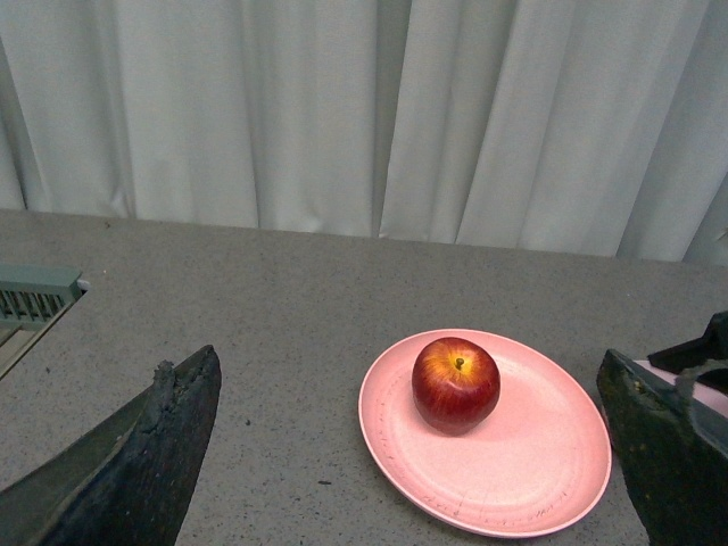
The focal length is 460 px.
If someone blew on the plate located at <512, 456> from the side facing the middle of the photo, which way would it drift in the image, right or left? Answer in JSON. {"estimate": "right"}
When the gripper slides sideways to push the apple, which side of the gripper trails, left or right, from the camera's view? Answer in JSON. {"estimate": "left"}
